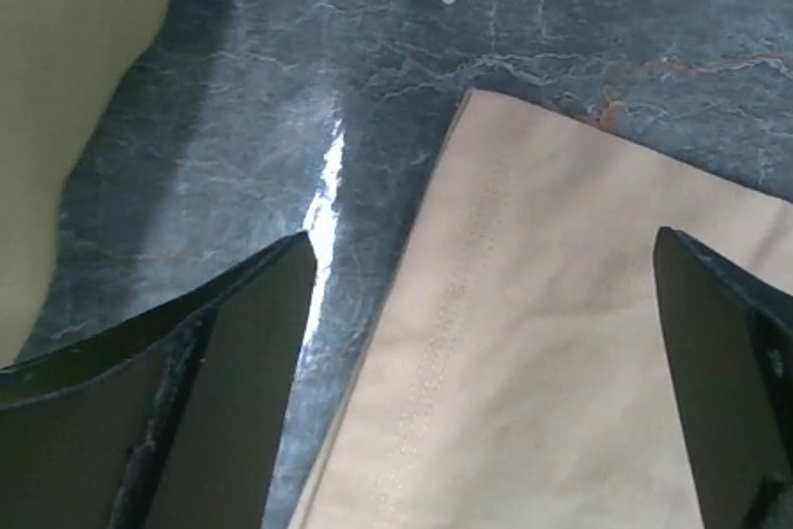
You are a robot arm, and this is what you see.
[INFO] lateral gap to the cloth at pixel (505, 448): right 0.006 metres
